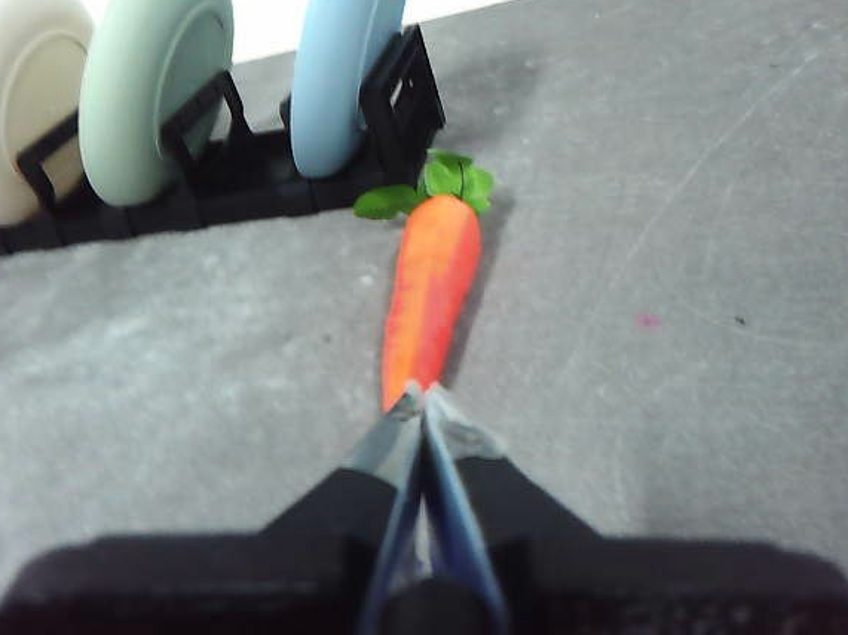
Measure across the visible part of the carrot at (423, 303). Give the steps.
Physical span: about 3.3 cm
Edge pixels: (392, 297), (460, 312)
Span in the image = sqrt((460 - 392)^2 + (312 - 297)^2) = 70 px
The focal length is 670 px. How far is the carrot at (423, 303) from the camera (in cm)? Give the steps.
Distance from the camera = focal length * physical span / span in the image = 670 * 3.3 / 70 = 31.6 cm
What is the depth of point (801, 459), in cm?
22.7
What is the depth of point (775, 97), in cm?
41.3
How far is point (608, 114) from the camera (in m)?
0.46
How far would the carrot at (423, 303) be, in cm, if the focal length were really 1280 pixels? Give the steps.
Distance from the camera = focal length * physical span / span in the image = 1280 * 3.3 / 70 = 60.3 cm
